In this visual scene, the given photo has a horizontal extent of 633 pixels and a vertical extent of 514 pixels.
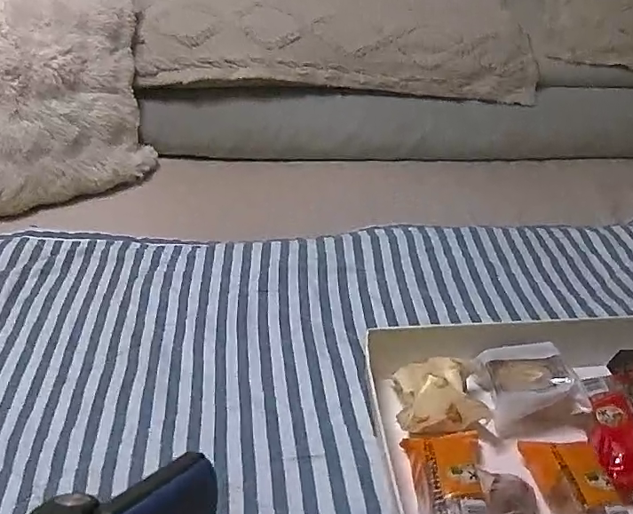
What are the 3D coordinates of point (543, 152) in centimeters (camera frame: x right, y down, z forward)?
(39.6, -19.0, 111.7)

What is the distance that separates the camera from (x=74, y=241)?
75.2cm

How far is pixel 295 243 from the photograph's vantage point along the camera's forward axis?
0.78 metres

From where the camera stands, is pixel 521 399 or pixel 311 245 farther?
pixel 311 245

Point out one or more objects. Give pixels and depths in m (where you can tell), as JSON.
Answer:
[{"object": "blue-striped cloth", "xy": [126, 350], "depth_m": 0.598}, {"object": "red packet", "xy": [622, 439], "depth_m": 0.436}, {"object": "shallow white box", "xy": [409, 510]}, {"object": "fluffy cushion", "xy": [23, 83], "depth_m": 0.810}]

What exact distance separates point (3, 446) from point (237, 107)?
0.72m

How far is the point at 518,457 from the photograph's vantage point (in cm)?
46.6

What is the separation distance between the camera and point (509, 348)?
0.55 meters

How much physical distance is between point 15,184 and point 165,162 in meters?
0.29

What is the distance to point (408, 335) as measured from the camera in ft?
1.80

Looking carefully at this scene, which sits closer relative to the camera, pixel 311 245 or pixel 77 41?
pixel 311 245

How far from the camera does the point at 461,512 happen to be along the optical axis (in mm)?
385

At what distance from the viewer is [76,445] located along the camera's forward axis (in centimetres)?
47.9

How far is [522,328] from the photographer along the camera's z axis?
1.829 feet

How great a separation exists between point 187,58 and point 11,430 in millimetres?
705

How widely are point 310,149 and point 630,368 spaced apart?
2.285 ft

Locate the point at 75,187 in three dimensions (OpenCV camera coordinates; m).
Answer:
(-0.345, -0.101, 0.902)

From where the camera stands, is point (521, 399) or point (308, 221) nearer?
point (521, 399)
